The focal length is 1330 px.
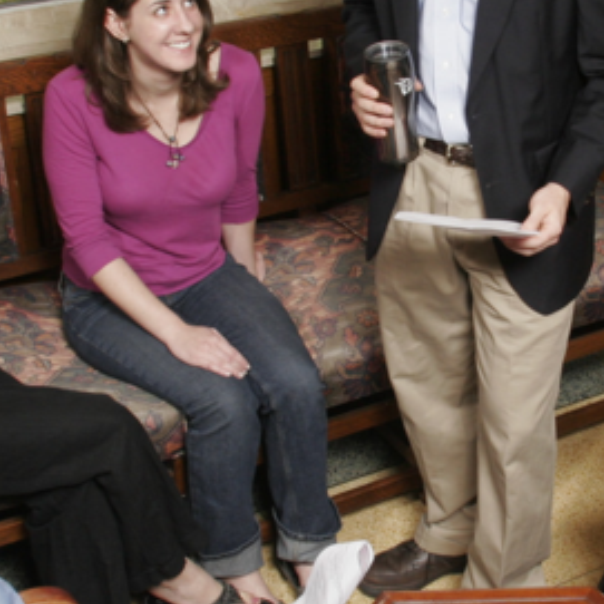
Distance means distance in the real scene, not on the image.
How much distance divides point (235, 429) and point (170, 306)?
0.35 metres

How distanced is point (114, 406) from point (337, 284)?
2.34 feet

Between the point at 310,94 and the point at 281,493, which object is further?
the point at 310,94

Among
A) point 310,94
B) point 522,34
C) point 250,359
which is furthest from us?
point 310,94

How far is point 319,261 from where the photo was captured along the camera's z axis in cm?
312

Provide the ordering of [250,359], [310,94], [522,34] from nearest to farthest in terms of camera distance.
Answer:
[522,34]
[250,359]
[310,94]

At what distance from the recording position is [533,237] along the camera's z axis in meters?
2.30

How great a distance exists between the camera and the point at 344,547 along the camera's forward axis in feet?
5.83

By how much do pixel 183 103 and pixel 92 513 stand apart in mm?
833

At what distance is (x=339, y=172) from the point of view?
3436 millimetres

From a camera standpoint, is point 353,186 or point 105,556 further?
point 353,186

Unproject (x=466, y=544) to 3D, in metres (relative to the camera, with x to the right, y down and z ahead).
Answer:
(0.36, 0.53, 2.89)

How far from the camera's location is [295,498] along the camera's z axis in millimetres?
2771

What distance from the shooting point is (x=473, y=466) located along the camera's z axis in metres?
2.83

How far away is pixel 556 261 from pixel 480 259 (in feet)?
0.46

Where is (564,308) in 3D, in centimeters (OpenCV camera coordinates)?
(50, 1, 252)

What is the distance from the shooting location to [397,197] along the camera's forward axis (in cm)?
255

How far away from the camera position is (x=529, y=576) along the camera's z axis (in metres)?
2.75

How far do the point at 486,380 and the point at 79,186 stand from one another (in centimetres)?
90

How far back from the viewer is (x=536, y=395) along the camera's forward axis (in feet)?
8.38

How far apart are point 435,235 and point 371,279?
551mm

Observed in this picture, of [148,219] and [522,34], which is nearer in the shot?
[522,34]

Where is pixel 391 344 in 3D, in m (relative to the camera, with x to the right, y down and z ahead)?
(0.18, 0.09, 2.75)
